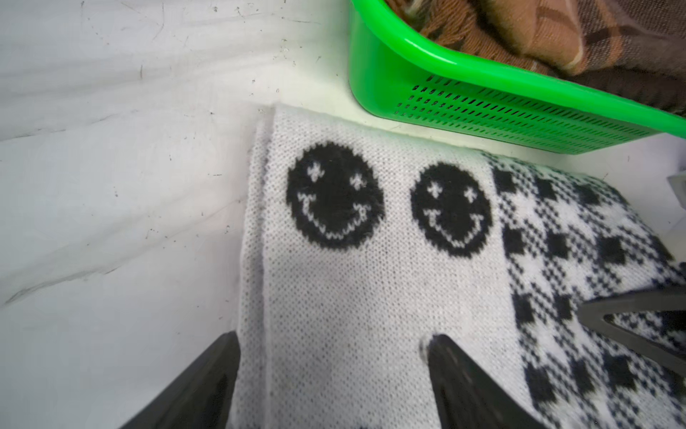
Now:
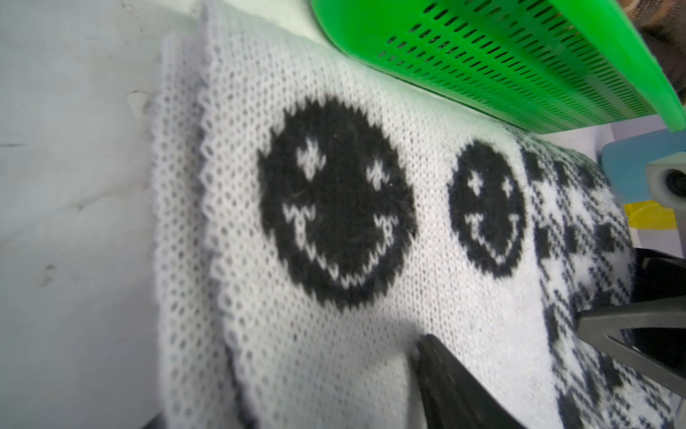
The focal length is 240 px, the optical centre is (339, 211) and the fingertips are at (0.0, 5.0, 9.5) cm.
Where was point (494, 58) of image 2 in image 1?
[476, 105]
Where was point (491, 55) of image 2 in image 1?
[472, 104]
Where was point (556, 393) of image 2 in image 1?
[524, 363]
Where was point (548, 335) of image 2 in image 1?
[516, 314]
